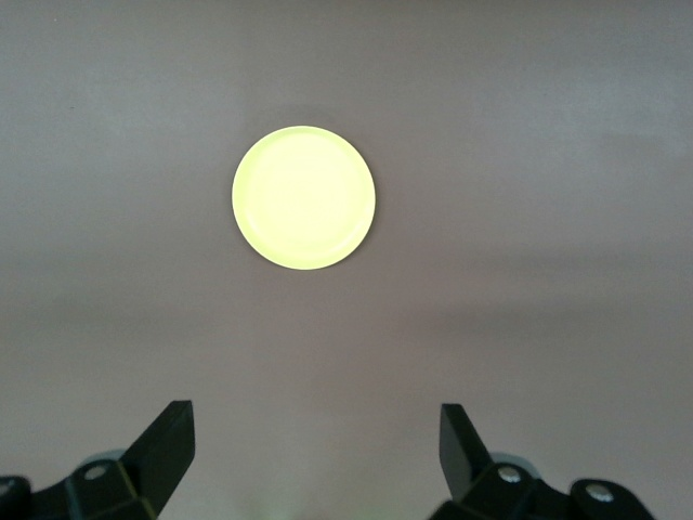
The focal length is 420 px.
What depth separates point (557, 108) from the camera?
0.534 meters

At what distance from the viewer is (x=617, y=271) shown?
1.903ft

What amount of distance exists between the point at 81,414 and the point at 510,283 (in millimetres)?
661

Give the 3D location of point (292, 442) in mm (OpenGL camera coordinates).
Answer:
(-86, -276, -637)

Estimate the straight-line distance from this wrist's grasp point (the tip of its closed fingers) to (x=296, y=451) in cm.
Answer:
53.5

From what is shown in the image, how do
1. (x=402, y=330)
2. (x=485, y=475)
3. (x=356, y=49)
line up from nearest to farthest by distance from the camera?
1. (x=485, y=475)
2. (x=356, y=49)
3. (x=402, y=330)

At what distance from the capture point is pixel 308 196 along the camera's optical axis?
0.554 m

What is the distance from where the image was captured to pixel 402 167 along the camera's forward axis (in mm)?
550

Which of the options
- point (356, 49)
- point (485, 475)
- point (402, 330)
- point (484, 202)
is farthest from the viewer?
point (402, 330)

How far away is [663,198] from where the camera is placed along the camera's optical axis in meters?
0.559

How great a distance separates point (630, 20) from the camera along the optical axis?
0.511 metres

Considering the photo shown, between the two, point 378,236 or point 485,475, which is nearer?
point 485,475

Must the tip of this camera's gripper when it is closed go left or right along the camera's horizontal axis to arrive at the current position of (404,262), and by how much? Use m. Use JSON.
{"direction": "right", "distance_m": 0.087}

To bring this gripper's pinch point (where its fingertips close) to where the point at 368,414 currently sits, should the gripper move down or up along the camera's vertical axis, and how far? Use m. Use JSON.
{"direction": "down", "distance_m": 0.169}

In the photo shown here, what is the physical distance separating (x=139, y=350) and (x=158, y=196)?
0.226 m

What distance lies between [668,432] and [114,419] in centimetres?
84.4

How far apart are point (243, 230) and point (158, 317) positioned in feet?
0.603

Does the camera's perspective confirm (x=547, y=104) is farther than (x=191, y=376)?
No

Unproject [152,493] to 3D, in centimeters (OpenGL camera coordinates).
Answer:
(-5.7, -6.7, -11.9)

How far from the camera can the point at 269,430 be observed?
2.076 ft

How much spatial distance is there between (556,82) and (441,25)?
163mm

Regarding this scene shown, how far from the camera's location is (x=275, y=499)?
25.98 inches

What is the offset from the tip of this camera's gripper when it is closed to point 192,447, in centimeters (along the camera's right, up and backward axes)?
(-4.7, -0.9, 1.0)

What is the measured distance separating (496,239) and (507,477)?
1.646ft

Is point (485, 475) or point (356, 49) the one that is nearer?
point (485, 475)

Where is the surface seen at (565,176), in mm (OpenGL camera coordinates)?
(287, 114, -552)

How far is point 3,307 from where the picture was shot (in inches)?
23.16
